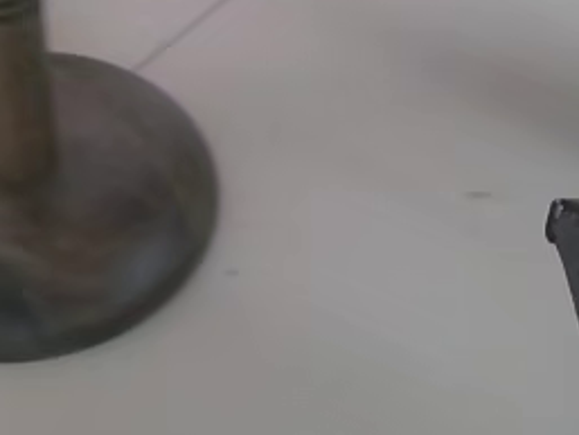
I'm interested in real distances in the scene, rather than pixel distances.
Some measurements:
* **Euclidean pixel column 131, row 352–pixel column 91, row 231:** 5 centimetres
* **depth of pixel column 215, row 179:** 35 centimetres
* **camera-to-pixel column 131, row 352 distance:** 30 centimetres
